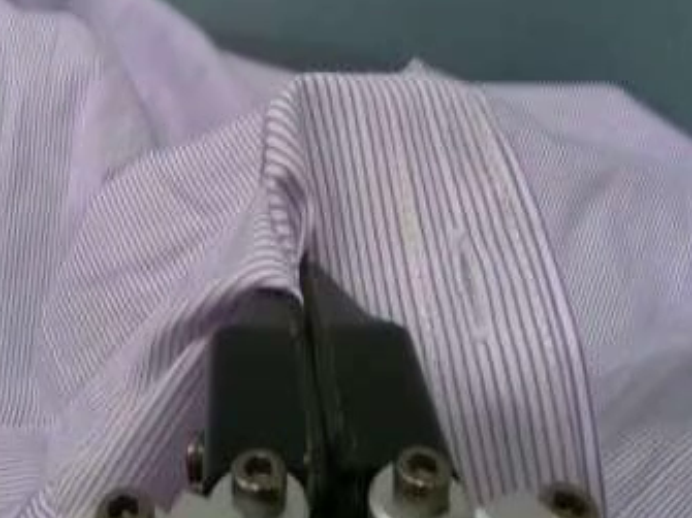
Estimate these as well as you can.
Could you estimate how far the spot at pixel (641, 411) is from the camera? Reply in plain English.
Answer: It's about 321 millimeters away.
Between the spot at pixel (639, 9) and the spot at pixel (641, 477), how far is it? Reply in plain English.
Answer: Roughly 339 millimeters.
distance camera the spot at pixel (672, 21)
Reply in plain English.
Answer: It's about 556 millimeters away.
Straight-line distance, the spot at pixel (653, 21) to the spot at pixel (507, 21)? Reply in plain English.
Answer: About 105 millimeters apart.
